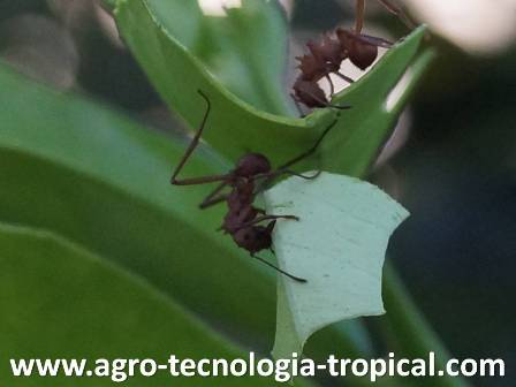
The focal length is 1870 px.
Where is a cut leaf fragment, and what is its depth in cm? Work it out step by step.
Position in the image: (328, 253)
Edge pixels: (298, 353), (349, 177)
Apparent size = sqrt((349 - 298)^2 + (353 - 177)^2) = 183 px
Physical size ≈ 1.2 cm
Distance from the camera = focal length * physical size / apparent size = 1870 * 1.2 / 183 = 12.3 cm
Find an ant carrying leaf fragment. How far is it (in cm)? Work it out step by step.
Position in the image: (244, 194)
Edge pixels: (200, 92), (297, 281)
Apparent size = sqrt((297 - 200)^2 + (281 - 92)^2) = 212 px
Physical size ≈ 1.6 cm
Distance from the camera = focal length * physical size / apparent size = 1870 * 1.6 / 212 = 14.1 cm
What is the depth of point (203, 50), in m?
0.14
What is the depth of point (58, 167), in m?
0.14
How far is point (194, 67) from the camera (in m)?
0.13
